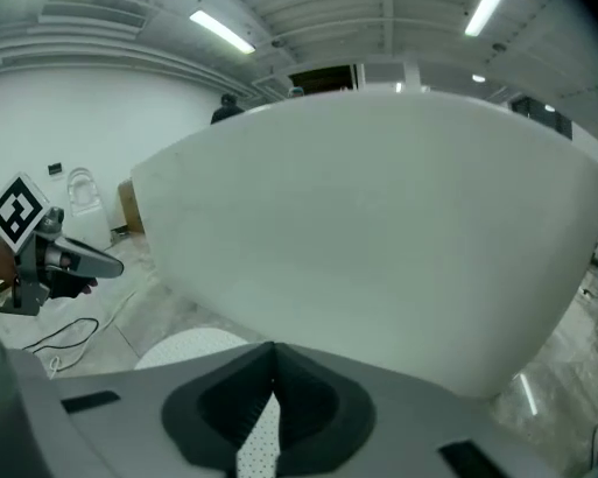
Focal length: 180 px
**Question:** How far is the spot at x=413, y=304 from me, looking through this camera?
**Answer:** 30.9 cm

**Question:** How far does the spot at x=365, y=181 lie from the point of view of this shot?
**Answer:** 29.4 cm

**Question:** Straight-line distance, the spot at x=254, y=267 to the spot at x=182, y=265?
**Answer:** 37.3 cm

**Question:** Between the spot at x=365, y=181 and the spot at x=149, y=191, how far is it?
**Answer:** 74.1 cm

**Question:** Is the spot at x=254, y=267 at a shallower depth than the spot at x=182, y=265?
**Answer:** Yep

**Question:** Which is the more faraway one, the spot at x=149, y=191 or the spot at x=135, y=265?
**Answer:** The spot at x=135, y=265

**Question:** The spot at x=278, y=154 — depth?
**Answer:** 33.8 cm

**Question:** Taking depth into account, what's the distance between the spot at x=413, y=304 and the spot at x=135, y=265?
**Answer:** 156.6 cm

